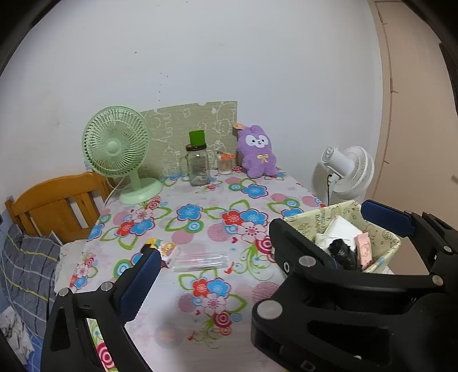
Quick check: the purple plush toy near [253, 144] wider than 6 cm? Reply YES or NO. YES
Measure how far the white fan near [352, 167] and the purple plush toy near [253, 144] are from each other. 50.2 cm
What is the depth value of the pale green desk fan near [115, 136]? 36.9 cm
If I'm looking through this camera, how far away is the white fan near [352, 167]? 68.9 cm
